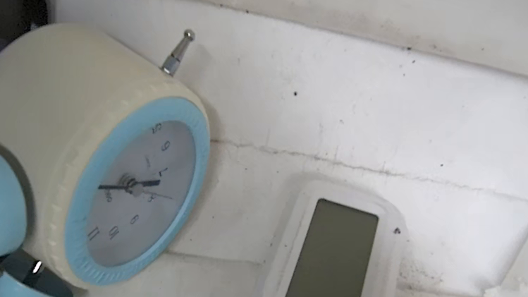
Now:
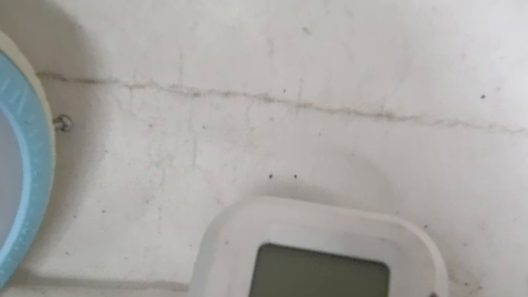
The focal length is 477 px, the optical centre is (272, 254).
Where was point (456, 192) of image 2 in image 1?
[426, 220]
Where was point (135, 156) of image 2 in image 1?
[237, 185]
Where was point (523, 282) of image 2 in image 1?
[467, 279]
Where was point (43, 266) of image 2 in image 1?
[179, 245]
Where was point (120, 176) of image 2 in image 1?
[227, 196]
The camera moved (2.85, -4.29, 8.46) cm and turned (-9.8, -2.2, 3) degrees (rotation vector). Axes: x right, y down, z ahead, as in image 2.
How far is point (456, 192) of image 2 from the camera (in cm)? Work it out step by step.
Match in image 1: (426, 220)
Lens distortion: small
Corrected for the turn = (426, 220) rotated by (9.8, 2.2, -3) degrees = (447, 126)
Shift in y = 126 - 192 = -66 px
Pixels from centre = 126 - 254 = -128 px
Depth = (focal length * move down - pixels from centre * move ahead) / shift = (477 * (-4.29) - (-128) * 8.46) / (-66) = (-2046.33 - (-1082.88)) / (-66) = -963.45 / (-66) = 14.6 cm
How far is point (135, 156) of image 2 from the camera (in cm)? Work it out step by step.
Match in image 1: (237, 185)
Lens distortion: small, but non-square pixels can throw off triangulation
Estimated depth ~ 13.7 cm
